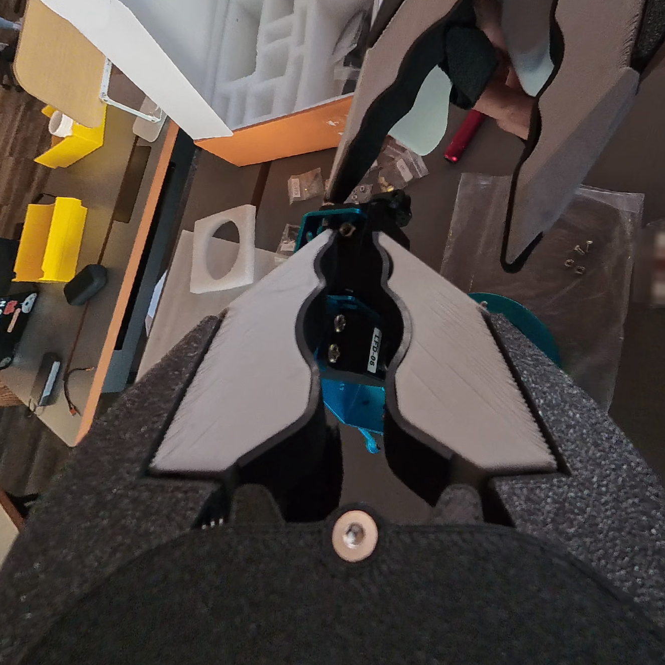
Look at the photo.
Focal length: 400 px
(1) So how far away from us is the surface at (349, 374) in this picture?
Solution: I'd estimate 0.154 m.
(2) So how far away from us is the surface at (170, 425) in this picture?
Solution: I'd estimate 0.075 m.
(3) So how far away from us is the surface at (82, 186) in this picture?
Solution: I'd estimate 1.484 m.
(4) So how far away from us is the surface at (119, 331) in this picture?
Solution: I'd estimate 1.380 m.
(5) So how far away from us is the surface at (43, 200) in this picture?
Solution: I'd estimate 1.551 m.
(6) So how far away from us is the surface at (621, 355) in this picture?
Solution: I'd estimate 0.331 m.
